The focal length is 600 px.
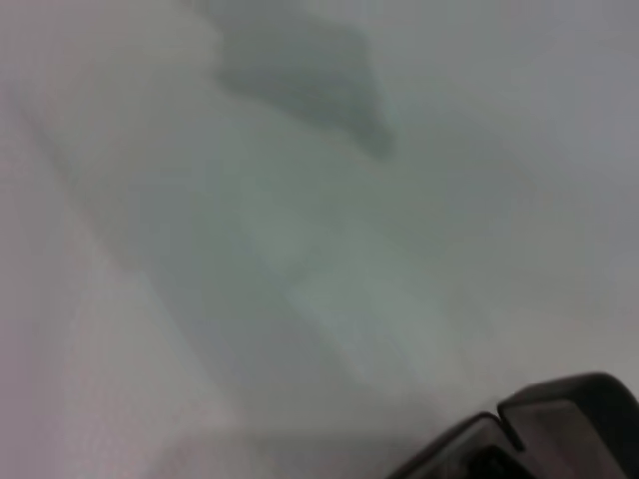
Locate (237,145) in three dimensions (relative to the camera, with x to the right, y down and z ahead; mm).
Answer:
(-37, -40, 251)

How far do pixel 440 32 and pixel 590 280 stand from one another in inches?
6.35

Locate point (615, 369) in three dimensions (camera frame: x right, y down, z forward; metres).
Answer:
(0.134, 0.060, 0.283)

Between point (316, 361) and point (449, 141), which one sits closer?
point (316, 361)

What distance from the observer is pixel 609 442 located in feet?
0.572

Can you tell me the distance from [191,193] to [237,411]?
8.4 cm

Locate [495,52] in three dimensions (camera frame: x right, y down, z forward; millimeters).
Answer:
(101, -113, 363)

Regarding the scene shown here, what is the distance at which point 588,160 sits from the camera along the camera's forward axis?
35.0 centimetres

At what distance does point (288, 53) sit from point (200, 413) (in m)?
0.173

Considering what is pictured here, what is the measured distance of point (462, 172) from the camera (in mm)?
302

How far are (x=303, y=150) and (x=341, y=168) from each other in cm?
1.9

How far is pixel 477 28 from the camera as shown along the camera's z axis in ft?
1.205

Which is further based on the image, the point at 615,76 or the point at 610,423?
the point at 615,76

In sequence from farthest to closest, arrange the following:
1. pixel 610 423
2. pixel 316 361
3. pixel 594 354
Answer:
1. pixel 594 354
2. pixel 316 361
3. pixel 610 423

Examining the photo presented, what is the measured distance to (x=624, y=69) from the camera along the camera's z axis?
420 millimetres

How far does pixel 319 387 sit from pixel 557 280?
0.462 ft

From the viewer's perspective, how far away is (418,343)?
0.801ft

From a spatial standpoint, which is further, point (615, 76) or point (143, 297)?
point (615, 76)

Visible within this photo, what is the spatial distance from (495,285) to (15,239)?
0.640ft

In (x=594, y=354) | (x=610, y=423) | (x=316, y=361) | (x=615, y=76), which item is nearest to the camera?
(x=610, y=423)

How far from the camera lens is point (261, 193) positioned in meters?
0.246

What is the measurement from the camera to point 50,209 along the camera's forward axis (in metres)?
0.205

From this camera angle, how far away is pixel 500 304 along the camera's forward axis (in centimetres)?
27.1
